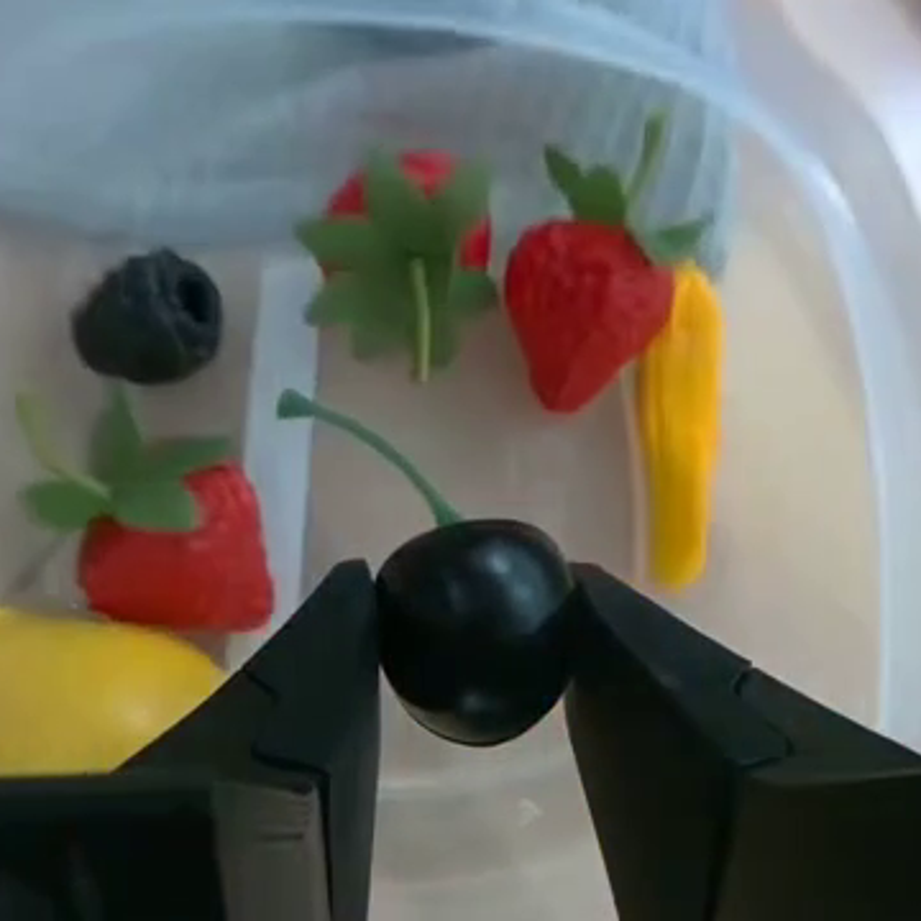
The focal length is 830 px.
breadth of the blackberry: 2.6cm
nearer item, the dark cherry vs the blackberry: the dark cherry
